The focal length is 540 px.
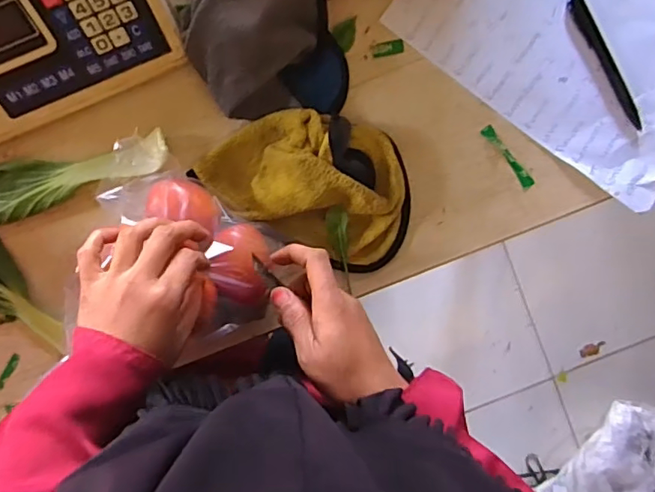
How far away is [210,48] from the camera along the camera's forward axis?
42.4 centimetres

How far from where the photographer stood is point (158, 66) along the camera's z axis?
1.462 feet

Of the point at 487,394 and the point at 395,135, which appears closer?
the point at 395,135

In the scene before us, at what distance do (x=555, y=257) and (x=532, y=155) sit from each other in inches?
40.77

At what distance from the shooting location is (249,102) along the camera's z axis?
1.485 ft

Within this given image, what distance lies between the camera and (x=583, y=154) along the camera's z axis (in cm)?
50.0

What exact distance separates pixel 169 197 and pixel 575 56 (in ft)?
1.249

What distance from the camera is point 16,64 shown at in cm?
41.0

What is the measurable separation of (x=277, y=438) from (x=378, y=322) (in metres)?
1.019

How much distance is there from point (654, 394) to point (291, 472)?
143.1 centimetres

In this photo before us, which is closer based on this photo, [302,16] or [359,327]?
[359,327]

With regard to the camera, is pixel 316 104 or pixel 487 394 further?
pixel 487 394

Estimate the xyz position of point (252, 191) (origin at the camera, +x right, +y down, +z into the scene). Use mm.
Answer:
(-66, -48, 469)

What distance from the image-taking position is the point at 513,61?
0.489 meters

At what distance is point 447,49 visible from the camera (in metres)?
0.485

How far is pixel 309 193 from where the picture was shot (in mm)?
451

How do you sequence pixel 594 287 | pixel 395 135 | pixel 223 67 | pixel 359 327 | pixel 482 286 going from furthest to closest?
1. pixel 594 287
2. pixel 482 286
3. pixel 395 135
4. pixel 223 67
5. pixel 359 327

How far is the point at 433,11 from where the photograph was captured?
1.579 ft

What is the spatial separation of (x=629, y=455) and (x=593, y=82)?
3.485 feet

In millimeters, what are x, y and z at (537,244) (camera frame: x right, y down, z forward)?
(547, -6, 1431)

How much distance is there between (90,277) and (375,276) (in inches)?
9.75

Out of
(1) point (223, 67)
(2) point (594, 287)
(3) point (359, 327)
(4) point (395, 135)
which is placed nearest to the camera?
(3) point (359, 327)

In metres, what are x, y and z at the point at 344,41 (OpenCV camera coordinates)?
(0.014, -0.181, 0.474)
